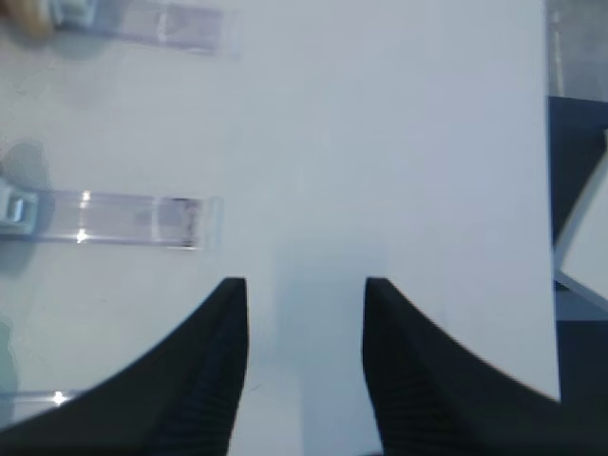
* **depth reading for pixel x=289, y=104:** 362 mm.
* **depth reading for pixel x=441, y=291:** 361 mm.
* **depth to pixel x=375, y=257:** 355 mm.
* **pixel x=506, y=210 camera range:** 385 mm.
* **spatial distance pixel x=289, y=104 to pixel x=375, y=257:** 137 mm.
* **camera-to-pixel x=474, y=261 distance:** 371 mm.
